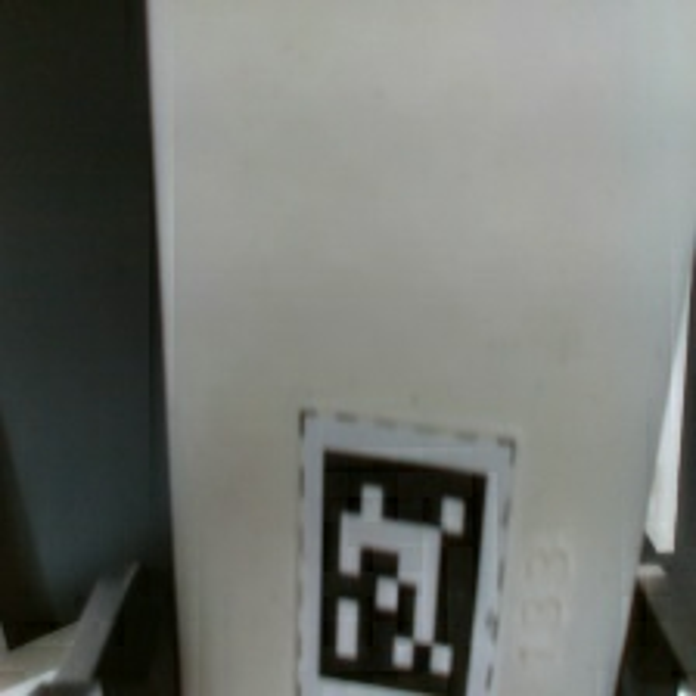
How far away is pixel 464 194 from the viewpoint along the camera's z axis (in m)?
0.06

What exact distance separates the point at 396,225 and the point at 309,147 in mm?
13

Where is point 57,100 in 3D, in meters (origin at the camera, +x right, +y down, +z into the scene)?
(-0.152, -0.070, 0.254)

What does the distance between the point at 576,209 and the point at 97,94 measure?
25.4cm

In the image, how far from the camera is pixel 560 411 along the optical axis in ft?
0.22

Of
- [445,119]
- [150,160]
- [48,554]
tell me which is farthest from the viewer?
[48,554]

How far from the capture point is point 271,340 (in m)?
0.07

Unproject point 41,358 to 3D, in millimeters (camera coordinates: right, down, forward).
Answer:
(-173, 5, 273)

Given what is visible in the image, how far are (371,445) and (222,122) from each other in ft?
0.10

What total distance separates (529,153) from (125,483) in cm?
27.1

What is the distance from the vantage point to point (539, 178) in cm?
6.2

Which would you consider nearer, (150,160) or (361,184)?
(361,184)

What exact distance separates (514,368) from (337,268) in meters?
0.03

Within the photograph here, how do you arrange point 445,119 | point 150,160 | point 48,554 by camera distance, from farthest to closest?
point 48,554, point 150,160, point 445,119

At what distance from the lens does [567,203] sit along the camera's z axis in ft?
0.20

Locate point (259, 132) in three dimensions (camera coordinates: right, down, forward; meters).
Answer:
(-0.012, -0.015, 0.063)

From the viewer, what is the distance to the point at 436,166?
0.06m

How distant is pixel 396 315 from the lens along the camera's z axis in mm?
65

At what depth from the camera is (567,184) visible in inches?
2.45

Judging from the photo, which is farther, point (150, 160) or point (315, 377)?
point (150, 160)

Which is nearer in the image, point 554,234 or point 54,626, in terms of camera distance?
point 554,234

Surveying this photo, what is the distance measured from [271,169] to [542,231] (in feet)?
0.12

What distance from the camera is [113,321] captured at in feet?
0.88
